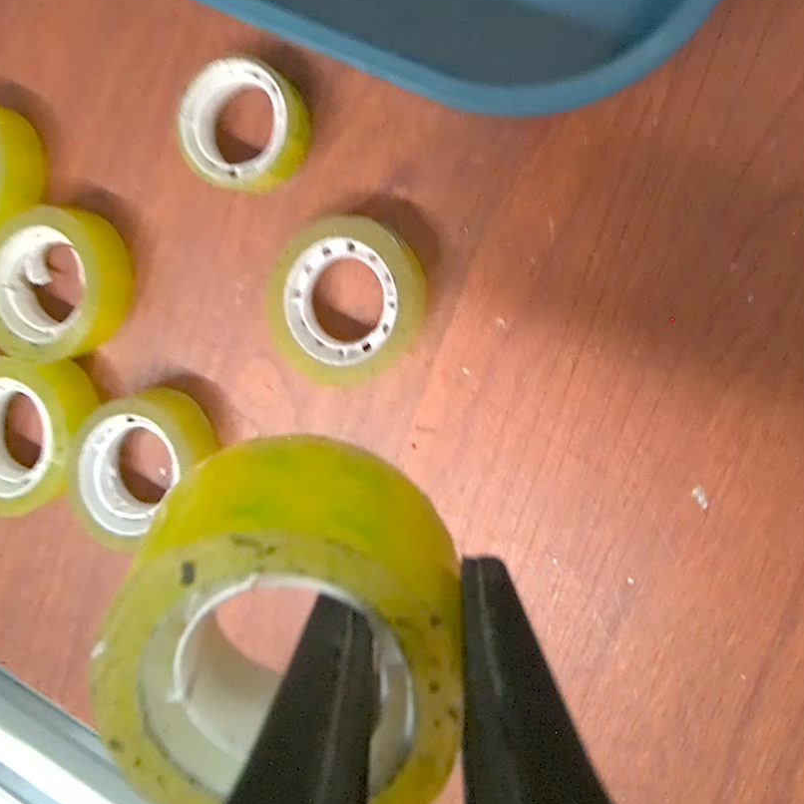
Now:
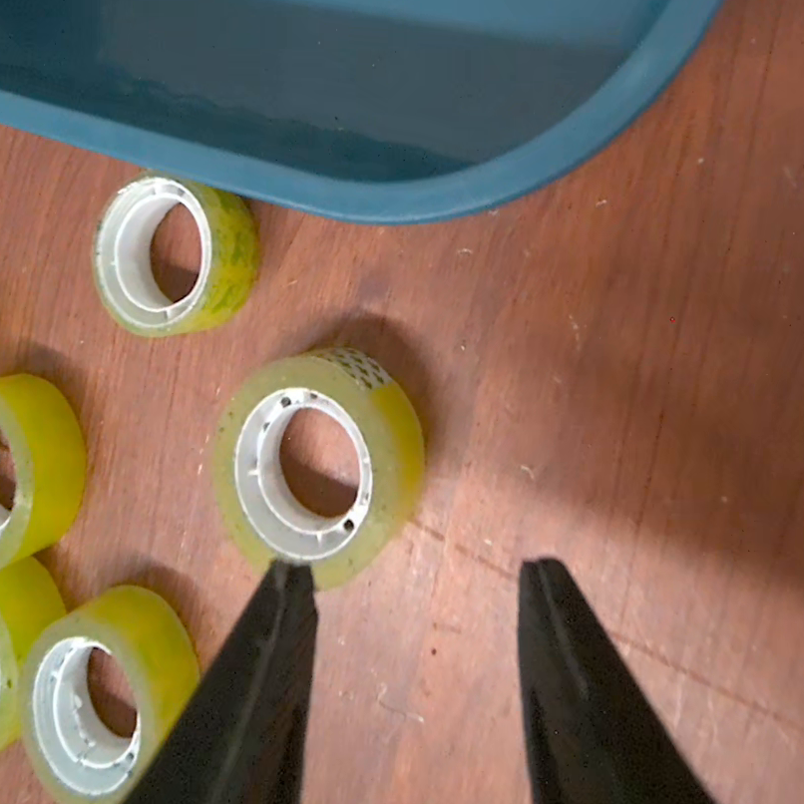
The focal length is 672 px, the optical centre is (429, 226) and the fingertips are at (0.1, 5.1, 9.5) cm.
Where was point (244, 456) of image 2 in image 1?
[292, 287]
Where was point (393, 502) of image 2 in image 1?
[409, 328]
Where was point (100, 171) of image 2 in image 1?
[172, 50]
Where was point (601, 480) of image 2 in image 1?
[553, 333]
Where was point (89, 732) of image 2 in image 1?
[121, 495]
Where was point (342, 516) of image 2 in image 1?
[361, 340]
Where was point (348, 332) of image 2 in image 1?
[378, 208]
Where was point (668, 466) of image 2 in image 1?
[601, 327]
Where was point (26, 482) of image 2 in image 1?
[92, 292]
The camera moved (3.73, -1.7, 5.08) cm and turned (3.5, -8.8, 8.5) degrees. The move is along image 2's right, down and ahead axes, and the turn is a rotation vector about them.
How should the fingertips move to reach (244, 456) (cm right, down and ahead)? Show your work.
Same point in image 1: (292, 287)
Lens distortion: small
With the camera's turn undone = (292, 287) rotated by (-3.5, 8.8, -8.5) degrees = (409, 339)
Disparity in x = 409 - 244 = 165 px
Pixels from centre = 409 - 429 = -20 px
Depth = (focal length * move right - pixels from centre * move ahead) / disparity = (672 * 3.73 - (-20) * 5.08) / 165 = (2506.56 - (-101.6)) / 165 = 2608.16 / 165 = 15.8 cm
Right of the camera ≈ -4.3 cm
Down from the camera ≈ 5.0 cm
Offset = (right, down, depth) - fingertips = (-4.3, 5.0, 15.8) - (0.1, 5.1, 9.5) = (-4.4, -0.1, 6.3) cm
Between the fingers? no
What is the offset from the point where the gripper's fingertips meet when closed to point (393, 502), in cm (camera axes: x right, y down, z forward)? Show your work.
Same point in image 1: (409, 328)
Lens distortion: small
With the camera's turn undone = (409, 328) rotated by (-3.5, 8.8, -8.5) degrees = (531, 366)
Disparity in x = 531 - 393 = 138 px
Pixels from centre = 531 - 429 = 102 px
Depth = (focal length * move right - pixels from centre * move ahead) / disparity = (672 * 3.73 - 102 * 5.08) / 138 = (2506.56 - 518.16) / 138 = 1988.4 / 138 = 14.4 cm
Right of the camera ≈ -0.8 cm
Down from the camera ≈ 5.5 cm
Offset = (right, down, depth) - fingertips = (-0.8, 5.5, 14.4) - (0.1, 5.1, 9.5) = (-0.9, 0.4, 4.9) cm
Between the fingers? no
